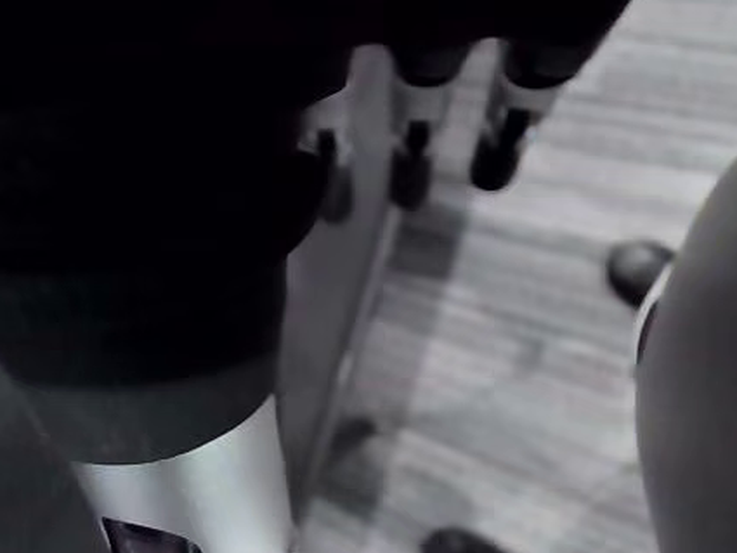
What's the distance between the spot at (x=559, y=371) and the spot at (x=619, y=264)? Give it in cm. 12.7 centimetres.
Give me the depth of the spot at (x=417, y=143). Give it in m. 0.180 metres.
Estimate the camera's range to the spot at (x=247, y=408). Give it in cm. 6.7 centimetres.
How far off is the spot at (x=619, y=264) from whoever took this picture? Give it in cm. 53.9 centimetres.
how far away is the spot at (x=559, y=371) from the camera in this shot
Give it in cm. 56.1 centimetres.
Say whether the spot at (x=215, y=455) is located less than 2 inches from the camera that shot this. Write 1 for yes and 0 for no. 0
